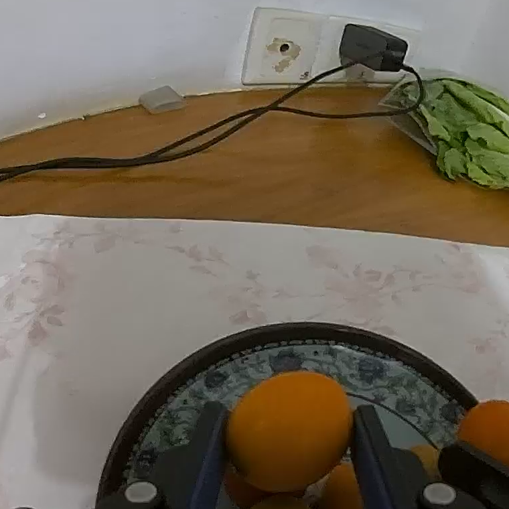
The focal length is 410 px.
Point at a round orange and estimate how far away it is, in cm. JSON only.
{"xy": [289, 430], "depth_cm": 10.2}
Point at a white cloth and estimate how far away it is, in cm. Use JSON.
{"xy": [37, 308], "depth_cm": 17.7}
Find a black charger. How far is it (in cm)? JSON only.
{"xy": [372, 47], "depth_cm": 36.8}
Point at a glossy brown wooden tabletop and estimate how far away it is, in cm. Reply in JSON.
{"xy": [238, 174], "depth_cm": 28.8}
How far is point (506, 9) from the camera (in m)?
0.436
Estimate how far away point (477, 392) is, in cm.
20.5
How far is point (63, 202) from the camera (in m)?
0.233
